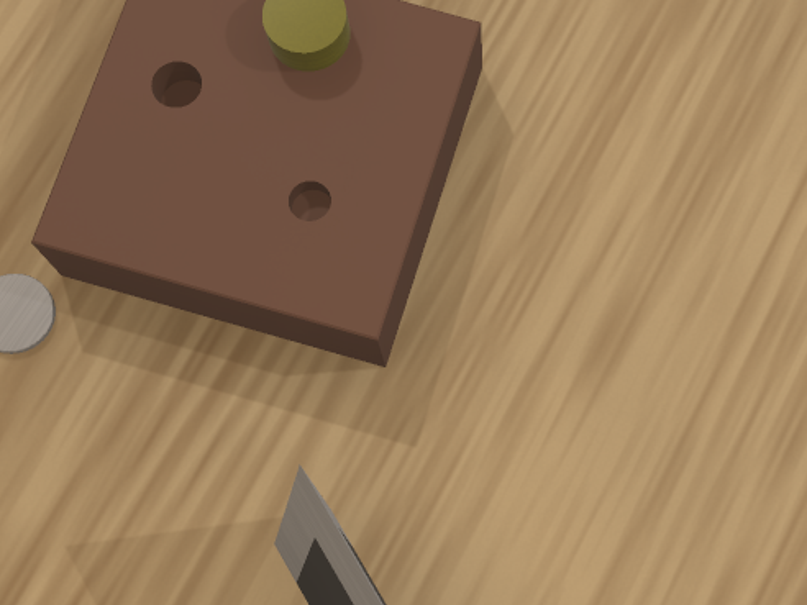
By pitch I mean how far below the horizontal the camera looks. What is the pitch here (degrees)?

72

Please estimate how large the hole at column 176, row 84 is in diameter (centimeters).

1.2

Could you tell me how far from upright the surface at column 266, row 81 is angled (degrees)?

90

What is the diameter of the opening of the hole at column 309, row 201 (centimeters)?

1.0

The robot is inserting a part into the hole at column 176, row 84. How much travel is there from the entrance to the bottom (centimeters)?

1.0

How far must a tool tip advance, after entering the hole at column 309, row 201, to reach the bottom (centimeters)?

0.5

